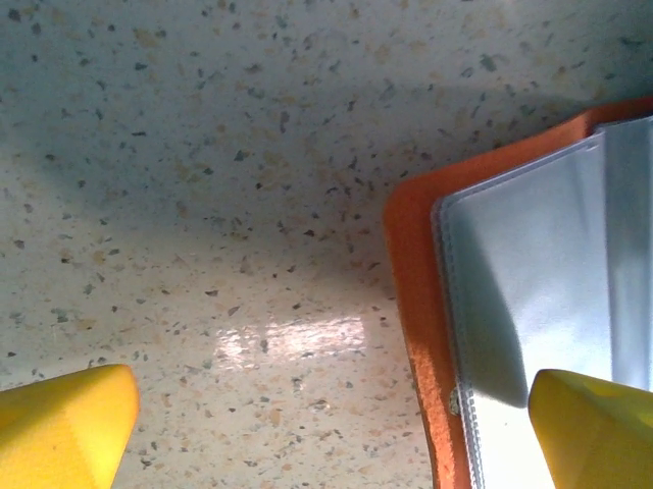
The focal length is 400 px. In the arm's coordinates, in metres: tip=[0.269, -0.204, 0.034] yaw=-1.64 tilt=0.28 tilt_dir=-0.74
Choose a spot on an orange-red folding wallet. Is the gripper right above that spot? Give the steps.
Orange-red folding wallet: at (414, 306)
Going straight down, the gripper lands at: (317, 340)
Error right in the picture: about 0.018 m
Error up in the picture: about 0.021 m
Picture right, in the arm's axes = (cos(yaw), sin(yaw)) = (cos(-1.64), sin(-1.64)) = (-0.069, -0.998)
Picture up, in the arm's axes = (-sin(yaw), cos(yaw)) = (0.998, -0.069)
Move = error right * picture right + error up * picture up = 0.018 * (-0.069, -0.998) + 0.021 * (0.998, -0.069) = (0.020, -0.019) m
New position = tip + move = (0.269, -0.204) + (0.020, -0.019) = (0.289, -0.223) m
Distance to move = sqrt(0.020^2 + (-0.019)^2) = 0.028 m
Lined up (within 0.02 m)? 0.028 >= 0.02, so no
